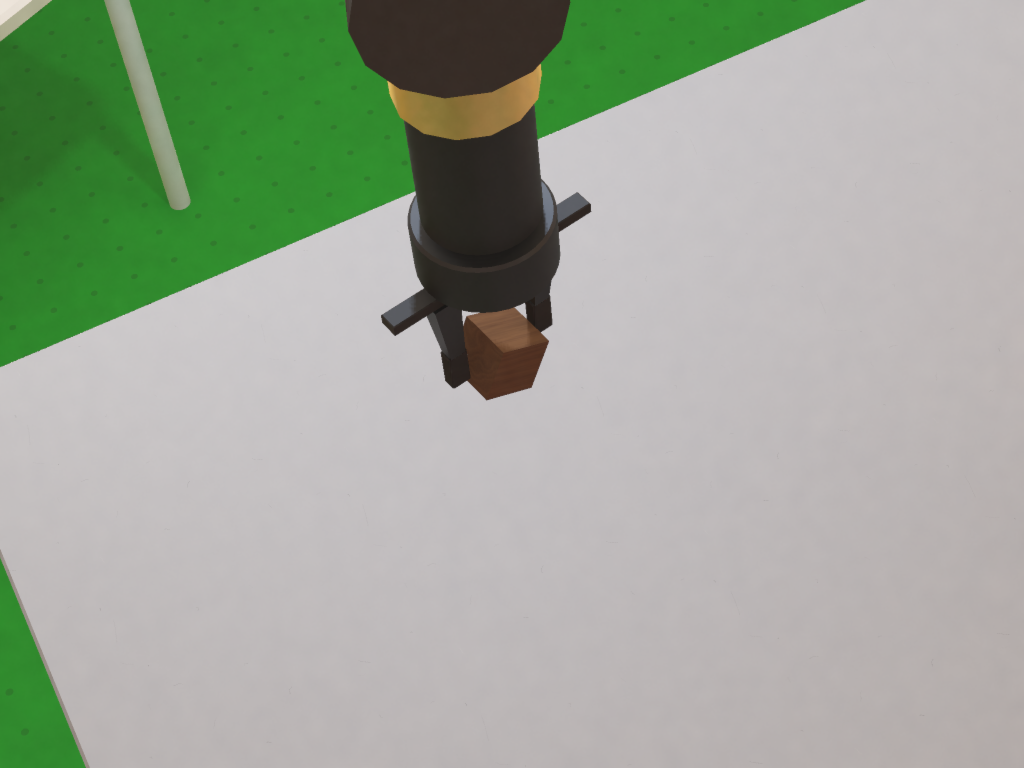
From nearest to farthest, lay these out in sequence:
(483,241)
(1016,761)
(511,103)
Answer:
1. (511,103)
2. (483,241)
3. (1016,761)

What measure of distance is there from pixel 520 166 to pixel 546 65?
76.40 inches

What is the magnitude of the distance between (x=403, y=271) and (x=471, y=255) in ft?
1.50

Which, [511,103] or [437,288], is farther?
[437,288]

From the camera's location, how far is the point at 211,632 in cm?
106.2

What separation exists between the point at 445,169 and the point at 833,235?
0.54m

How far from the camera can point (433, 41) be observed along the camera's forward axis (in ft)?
2.10

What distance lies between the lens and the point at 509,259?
755mm

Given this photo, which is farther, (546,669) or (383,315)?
(546,669)

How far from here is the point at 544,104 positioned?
258.6cm

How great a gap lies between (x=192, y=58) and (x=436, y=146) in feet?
6.76

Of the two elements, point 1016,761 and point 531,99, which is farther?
point 1016,761

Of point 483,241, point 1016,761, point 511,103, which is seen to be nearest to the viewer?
point 511,103

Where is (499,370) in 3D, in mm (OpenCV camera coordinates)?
(-5, -6, 828)

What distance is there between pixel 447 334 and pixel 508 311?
0.05 m

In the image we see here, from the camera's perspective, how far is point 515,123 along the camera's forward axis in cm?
70.5

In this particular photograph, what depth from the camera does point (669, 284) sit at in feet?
3.90

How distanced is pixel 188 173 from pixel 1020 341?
161.7cm

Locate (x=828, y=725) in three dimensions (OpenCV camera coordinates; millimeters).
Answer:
(167, 180, 1001)

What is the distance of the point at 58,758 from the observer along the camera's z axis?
2.05 m

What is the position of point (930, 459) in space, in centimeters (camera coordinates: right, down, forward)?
(24.2, 4.4, 109.6)

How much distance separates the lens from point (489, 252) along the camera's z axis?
75.2 centimetres

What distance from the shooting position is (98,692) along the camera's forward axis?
104.4cm
